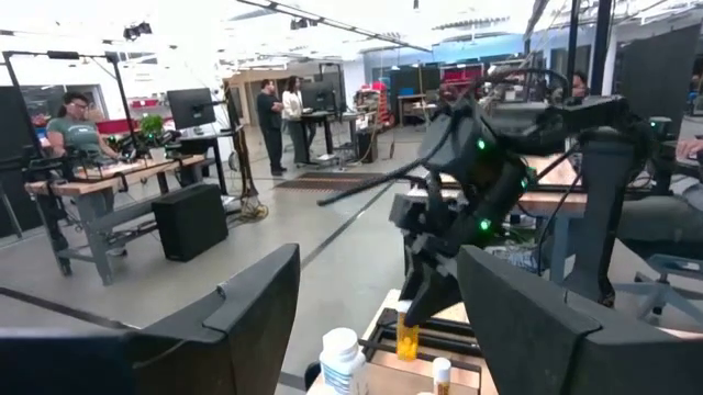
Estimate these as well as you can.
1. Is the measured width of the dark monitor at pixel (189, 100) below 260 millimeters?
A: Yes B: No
B: No
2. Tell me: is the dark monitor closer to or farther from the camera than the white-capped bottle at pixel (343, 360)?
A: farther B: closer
A: farther
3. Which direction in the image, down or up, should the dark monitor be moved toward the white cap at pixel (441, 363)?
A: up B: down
B: down
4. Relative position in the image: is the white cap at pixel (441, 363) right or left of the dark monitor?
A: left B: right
B: right
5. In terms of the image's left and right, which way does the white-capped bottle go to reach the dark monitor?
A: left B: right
A: left
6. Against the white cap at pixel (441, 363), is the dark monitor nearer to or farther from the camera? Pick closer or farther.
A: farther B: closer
A: farther
